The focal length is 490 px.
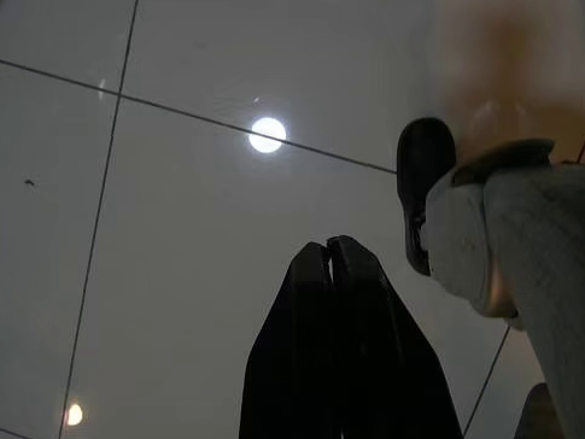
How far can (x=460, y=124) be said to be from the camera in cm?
59.3

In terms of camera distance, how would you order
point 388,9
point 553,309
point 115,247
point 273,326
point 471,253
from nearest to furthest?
point 273,326 < point 553,309 < point 471,253 < point 388,9 < point 115,247

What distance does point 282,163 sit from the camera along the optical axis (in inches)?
25.33

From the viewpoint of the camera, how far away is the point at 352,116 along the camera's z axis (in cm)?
61.0

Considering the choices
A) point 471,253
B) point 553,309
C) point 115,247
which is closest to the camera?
point 553,309

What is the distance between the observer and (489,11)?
54.3cm

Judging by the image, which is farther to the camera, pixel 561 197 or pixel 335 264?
pixel 561 197

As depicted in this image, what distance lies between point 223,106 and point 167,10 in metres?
0.137

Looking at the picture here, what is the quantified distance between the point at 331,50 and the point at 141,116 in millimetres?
266

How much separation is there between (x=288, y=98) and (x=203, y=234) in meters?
0.226

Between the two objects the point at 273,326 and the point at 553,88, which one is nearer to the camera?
the point at 273,326

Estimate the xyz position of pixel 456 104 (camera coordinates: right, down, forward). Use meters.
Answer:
(0.200, -0.141, 0.588)

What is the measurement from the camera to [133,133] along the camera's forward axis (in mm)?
659

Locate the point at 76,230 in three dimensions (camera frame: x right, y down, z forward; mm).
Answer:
(-318, 16, 718)

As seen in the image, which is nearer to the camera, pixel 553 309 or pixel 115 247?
pixel 553 309

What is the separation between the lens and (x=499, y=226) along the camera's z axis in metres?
0.200

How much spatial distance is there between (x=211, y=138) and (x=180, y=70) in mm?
95

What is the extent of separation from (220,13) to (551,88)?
409mm

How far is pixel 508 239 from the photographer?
19.1 centimetres

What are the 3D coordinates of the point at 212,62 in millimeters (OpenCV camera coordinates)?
(-101, -199, 603)

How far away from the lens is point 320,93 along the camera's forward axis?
1.988ft

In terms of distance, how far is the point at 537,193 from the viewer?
183 mm

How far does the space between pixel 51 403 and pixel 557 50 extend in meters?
0.906
